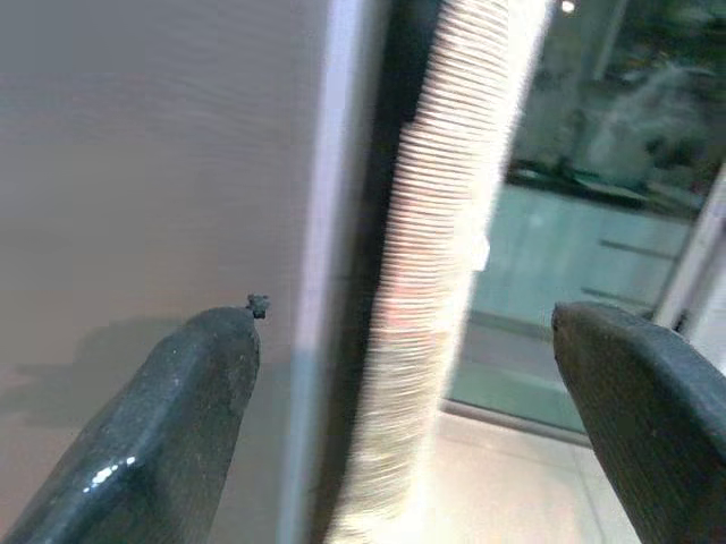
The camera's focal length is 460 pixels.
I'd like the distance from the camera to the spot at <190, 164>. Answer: 4.6 inches
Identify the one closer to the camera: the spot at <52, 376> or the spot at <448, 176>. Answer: The spot at <448, 176>
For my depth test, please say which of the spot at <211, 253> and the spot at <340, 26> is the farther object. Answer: The spot at <211, 253>
